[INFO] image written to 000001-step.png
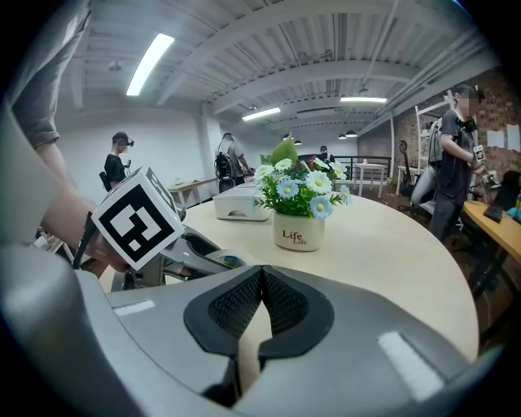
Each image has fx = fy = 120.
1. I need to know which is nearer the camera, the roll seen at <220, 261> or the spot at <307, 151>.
roll seen at <220, 261>
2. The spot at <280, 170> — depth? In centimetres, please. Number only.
23.2
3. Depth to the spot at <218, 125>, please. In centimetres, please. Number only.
322.0
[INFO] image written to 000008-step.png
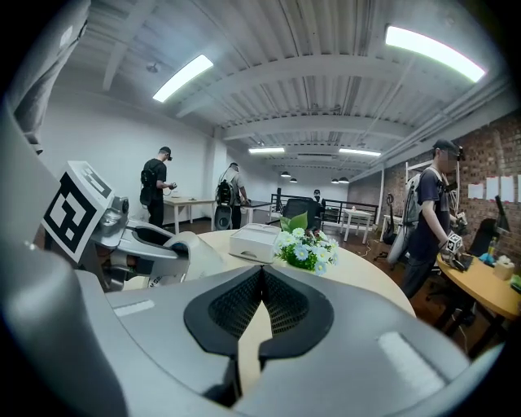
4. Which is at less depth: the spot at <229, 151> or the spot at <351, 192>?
spot at <229, 151>
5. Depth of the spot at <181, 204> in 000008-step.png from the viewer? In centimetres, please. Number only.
190.9
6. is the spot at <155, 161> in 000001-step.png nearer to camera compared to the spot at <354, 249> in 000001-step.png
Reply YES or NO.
NO
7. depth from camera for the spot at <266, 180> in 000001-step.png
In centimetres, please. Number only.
21.0
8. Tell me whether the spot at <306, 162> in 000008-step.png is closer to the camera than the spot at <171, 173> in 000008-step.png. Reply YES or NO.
NO
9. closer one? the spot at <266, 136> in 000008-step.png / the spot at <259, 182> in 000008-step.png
spot at <266, 136> in 000008-step.png
